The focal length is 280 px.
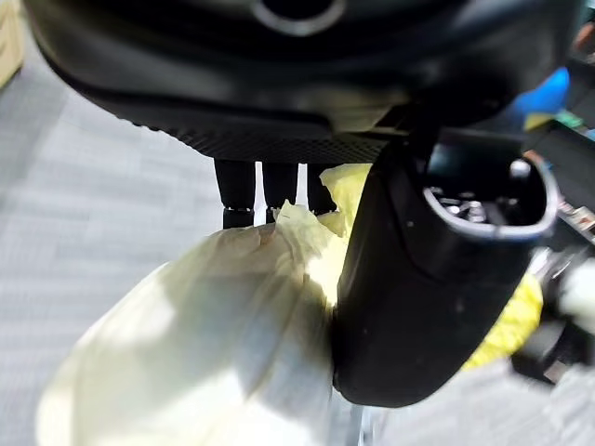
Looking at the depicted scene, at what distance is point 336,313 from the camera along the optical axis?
0.079 meters

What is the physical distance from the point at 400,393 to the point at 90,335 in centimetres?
8.8

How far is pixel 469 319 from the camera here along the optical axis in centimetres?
5.5

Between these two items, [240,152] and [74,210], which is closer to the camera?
[240,152]

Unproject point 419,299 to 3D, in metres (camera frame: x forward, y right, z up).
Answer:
(0.056, 0.021, -0.013)

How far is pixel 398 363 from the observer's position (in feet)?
0.218

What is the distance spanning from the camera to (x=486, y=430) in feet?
2.946

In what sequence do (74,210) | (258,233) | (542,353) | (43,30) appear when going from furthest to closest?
1. (74,210)
2. (542,353)
3. (258,233)
4. (43,30)

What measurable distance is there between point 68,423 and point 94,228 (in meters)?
0.963

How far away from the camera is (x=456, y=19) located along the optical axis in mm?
39

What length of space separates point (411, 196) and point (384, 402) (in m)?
0.058

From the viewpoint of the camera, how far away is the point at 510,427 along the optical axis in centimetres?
93.7

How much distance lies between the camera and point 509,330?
0.377 feet

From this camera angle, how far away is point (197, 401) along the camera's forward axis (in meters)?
0.068

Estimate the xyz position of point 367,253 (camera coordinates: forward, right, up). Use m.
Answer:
(0.061, 0.012, -0.004)

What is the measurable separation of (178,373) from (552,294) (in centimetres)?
22.1

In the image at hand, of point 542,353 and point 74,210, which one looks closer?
point 542,353

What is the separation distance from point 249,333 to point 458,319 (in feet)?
0.165

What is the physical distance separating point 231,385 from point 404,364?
0.042m

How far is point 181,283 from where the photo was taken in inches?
3.39

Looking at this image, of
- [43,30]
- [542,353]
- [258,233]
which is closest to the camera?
[43,30]

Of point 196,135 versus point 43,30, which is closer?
point 43,30

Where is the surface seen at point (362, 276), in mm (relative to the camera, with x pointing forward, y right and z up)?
(64, 12, -10)
